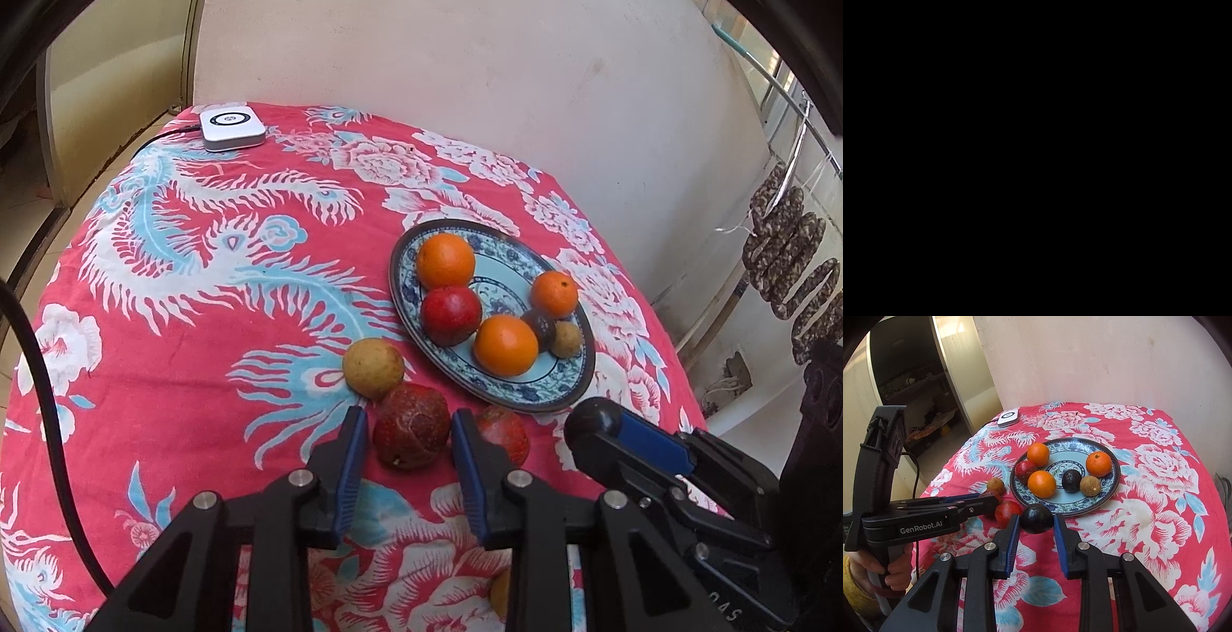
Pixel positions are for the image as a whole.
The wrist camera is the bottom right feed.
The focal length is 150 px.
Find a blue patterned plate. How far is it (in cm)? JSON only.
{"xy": [1113, 491], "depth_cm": 15.0}
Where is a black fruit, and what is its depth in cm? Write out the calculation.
Position in the image: (1037, 518)
Endpoints: (1037, 503), (1037, 534)
Size in the image = 534 - 503 = 31 px
Physical size ≈ 2.5 cm
Depth = focal length · physical size / size in the image = 150 · 2.5 / 31 = 12.1 cm
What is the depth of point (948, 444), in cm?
199.7
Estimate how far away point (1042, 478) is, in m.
0.17
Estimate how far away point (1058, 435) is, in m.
0.29
